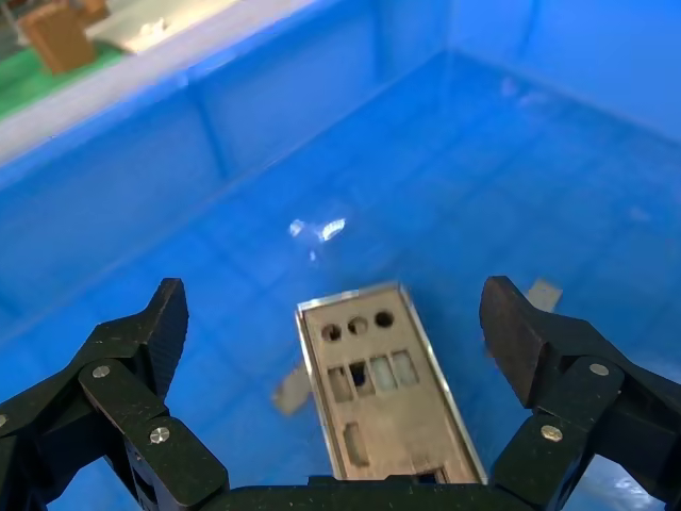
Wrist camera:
- what is distance of the plate near 385,393 to the camera
- From where the picture was taken, the plate near 385,393 is about 167 millimetres away.
- What's the z-distance of point 204,184 from the camera?
- From the lens, point 204,184 is about 241 millimetres away.
- What's the distance to point 483,363 from the camera position?
- From the viewpoint of this photo, point 483,363 is 192 millimetres away.
